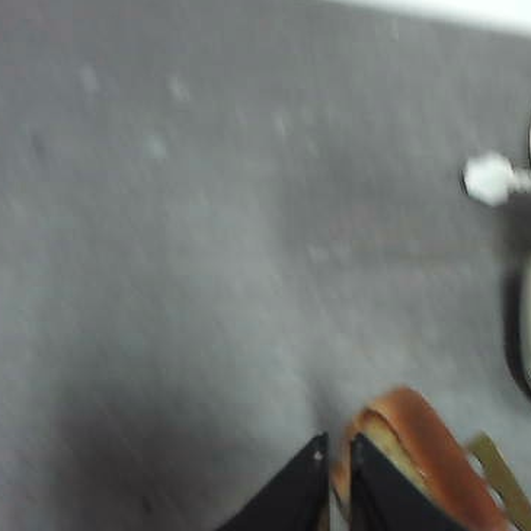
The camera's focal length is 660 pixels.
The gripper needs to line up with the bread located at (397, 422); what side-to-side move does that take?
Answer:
Right 2.1 cm
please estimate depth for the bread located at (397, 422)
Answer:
23.7 cm
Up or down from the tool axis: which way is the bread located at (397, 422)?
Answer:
Down
